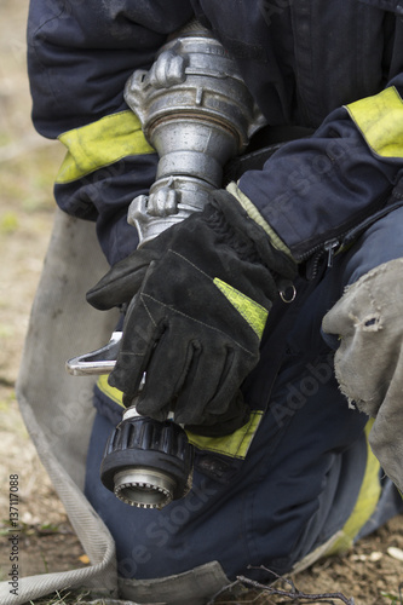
Q: Teleop here, how wide is the nozzle coupling @ 148,461 so I can set the jaws?
A: 78 mm
Q: please estimate depth for the metal fire hose nozzle @ 183,185
A: 1085 mm
Q: The metal fire hose nozzle @ 183,185: how long?
A: 457 mm
